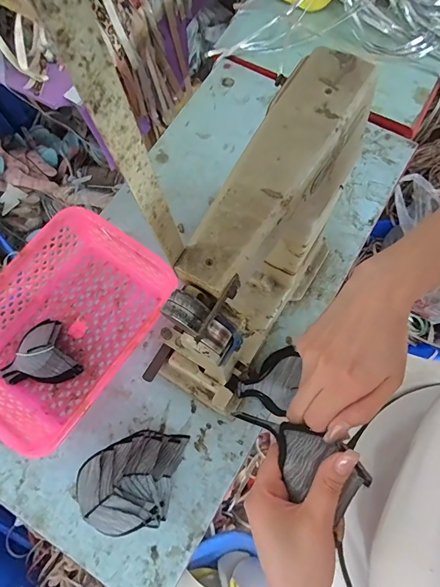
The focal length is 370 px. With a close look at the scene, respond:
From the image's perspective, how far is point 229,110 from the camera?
0.842 meters

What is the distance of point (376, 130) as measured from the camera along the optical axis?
81.9 cm

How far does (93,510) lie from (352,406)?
16.34 inches

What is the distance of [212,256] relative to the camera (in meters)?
0.299

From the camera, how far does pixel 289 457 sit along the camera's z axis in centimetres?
27.3

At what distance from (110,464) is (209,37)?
2.071 meters

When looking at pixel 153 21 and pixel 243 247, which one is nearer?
pixel 243 247

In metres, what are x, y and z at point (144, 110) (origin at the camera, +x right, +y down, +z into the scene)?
(-0.258, -0.622, 1.251)

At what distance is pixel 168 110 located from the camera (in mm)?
1330

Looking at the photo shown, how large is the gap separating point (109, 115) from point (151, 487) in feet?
1.766

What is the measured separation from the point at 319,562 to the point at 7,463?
1.930ft

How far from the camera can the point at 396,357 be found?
0.267 meters

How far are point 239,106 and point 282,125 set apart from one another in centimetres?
57.5

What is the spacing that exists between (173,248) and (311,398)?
15.3 cm

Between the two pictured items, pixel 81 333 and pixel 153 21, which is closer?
pixel 81 333

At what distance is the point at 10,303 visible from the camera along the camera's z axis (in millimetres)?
679

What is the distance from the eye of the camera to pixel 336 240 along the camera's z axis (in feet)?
2.440

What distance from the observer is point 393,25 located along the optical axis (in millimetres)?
910

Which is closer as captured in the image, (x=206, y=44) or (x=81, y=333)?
(x=81, y=333)

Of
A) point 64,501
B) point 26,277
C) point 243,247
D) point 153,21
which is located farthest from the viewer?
point 153,21

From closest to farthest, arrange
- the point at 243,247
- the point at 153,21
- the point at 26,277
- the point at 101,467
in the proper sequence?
the point at 243,247
the point at 101,467
the point at 26,277
the point at 153,21

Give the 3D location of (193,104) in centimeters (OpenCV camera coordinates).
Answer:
(-6.1, -43.7, 85.3)

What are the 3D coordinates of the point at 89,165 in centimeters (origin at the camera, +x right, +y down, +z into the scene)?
(-58.9, -57.9, 166.6)
